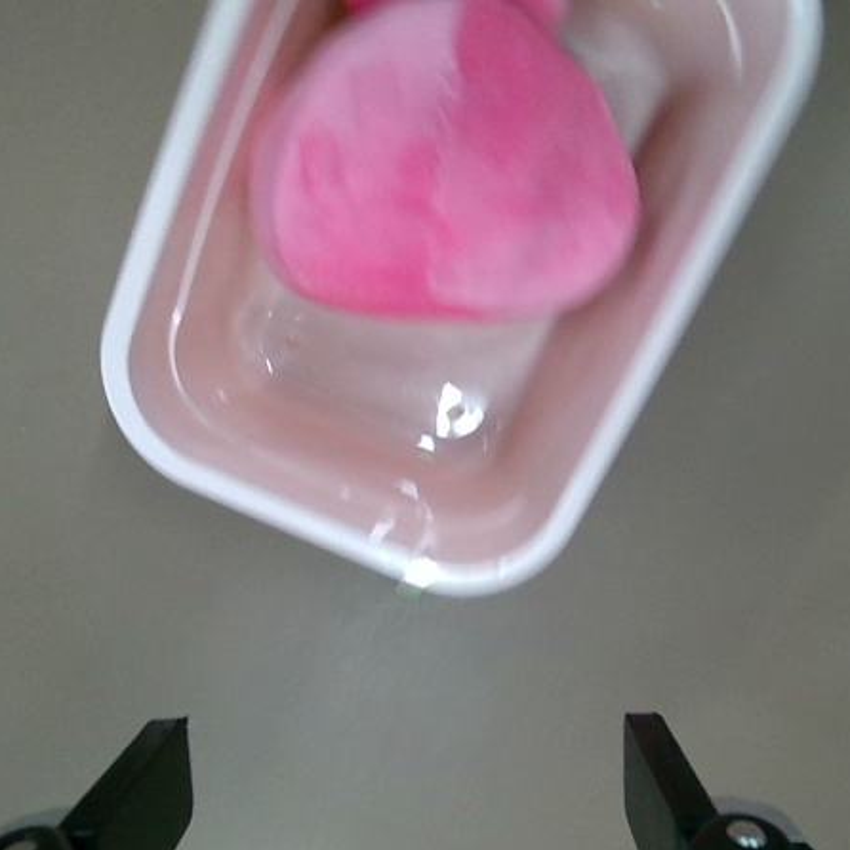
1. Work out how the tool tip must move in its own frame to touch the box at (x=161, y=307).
Left: 5.0in, up: 4.3in, forward: 8.0in
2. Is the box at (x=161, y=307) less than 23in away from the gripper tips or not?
Yep
